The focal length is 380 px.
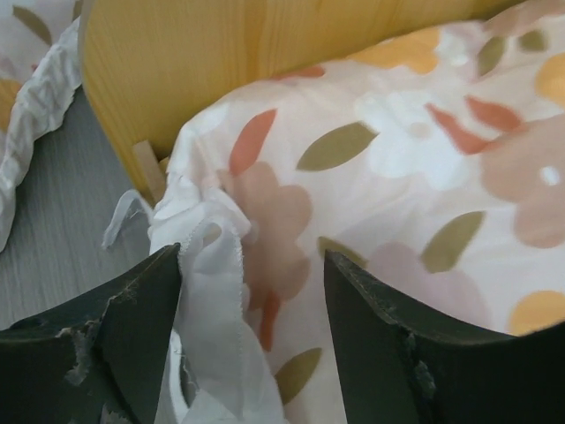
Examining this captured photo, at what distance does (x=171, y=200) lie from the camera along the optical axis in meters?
0.180

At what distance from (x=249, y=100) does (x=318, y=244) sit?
0.264 feet

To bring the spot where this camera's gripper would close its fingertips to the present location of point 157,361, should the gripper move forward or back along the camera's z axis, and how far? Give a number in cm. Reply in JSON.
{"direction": "back", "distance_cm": 3.7}

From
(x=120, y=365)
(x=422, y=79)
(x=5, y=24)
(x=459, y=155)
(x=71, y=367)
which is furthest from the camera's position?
(x=5, y=24)

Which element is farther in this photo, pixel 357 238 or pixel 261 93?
pixel 261 93

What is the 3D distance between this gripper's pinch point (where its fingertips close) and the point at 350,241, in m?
0.045

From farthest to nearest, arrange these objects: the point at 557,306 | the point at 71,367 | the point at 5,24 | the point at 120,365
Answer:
the point at 5,24, the point at 557,306, the point at 120,365, the point at 71,367

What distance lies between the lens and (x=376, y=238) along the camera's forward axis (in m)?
0.164

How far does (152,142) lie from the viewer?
221mm

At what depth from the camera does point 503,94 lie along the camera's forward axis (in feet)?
0.686

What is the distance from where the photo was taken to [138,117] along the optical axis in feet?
0.657

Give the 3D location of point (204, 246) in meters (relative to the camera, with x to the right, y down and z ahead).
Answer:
(-0.028, 0.013, 0.137)

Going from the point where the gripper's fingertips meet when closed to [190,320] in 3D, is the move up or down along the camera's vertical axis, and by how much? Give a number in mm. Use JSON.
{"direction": "down", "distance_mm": 22}

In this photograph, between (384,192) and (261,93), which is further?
(261,93)

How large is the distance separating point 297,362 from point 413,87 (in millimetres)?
150

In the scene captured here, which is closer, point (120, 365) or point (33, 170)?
point (120, 365)

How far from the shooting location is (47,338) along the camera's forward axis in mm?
54

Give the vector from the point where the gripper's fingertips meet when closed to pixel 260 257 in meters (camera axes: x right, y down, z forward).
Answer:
(0.001, 0.005, 0.039)

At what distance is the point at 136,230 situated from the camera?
299mm

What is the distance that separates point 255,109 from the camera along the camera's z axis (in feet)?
0.617

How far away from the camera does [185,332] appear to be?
5.53 inches

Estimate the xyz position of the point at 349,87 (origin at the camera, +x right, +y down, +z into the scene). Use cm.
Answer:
(3.3, -6.2, 19.2)

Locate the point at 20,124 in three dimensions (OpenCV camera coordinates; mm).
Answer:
(-203, -68, 282)

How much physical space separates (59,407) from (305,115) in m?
0.153

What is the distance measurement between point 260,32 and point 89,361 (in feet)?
0.576

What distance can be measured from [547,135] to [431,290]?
9.9cm

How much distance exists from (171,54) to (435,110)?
0.433 feet
